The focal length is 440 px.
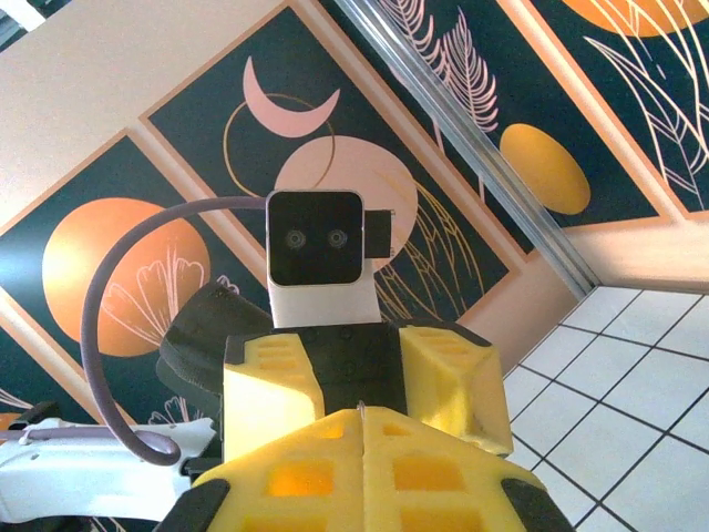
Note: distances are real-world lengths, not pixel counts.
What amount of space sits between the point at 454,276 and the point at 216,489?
0.759 metres

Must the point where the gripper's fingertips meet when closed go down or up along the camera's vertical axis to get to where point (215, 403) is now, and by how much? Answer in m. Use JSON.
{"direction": "down", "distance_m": 0.045}

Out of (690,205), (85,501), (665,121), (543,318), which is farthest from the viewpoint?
(543,318)

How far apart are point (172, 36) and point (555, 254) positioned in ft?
2.502

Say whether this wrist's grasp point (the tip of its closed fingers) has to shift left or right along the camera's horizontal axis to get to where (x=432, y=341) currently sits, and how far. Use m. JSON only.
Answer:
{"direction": "right", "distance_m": 0.026}

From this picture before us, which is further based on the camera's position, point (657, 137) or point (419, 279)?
point (419, 279)

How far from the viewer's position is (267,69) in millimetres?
742

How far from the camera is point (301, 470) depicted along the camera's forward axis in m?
0.070

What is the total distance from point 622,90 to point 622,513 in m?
0.437

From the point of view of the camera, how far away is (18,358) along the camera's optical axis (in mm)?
703

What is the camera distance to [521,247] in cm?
80.5

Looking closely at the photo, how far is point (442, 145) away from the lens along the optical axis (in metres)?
0.784

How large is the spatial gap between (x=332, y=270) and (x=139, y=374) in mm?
659

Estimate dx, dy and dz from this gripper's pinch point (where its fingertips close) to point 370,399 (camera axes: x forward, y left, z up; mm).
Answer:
(91, -5, -20)

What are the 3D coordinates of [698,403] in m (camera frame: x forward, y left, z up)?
(0.446, -0.354, -0.137)

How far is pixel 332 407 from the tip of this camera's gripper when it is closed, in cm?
9.1

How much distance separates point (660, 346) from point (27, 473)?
2.177 feet

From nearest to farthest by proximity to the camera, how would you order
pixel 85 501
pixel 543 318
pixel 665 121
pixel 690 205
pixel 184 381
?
pixel 184 381 → pixel 85 501 → pixel 665 121 → pixel 690 205 → pixel 543 318

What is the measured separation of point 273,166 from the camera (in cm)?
74.8

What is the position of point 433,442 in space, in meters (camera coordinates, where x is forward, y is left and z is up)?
(0.074, -0.013, -0.029)

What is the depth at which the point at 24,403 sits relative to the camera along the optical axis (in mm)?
707

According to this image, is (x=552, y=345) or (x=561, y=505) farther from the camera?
(x=552, y=345)

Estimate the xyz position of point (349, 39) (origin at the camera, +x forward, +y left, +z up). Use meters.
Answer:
(0.758, 0.008, 0.403)

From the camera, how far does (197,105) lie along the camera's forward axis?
729 millimetres

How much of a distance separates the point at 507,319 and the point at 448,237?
188mm

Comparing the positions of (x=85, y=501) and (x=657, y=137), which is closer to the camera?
(x=85, y=501)

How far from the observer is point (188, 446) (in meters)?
0.301
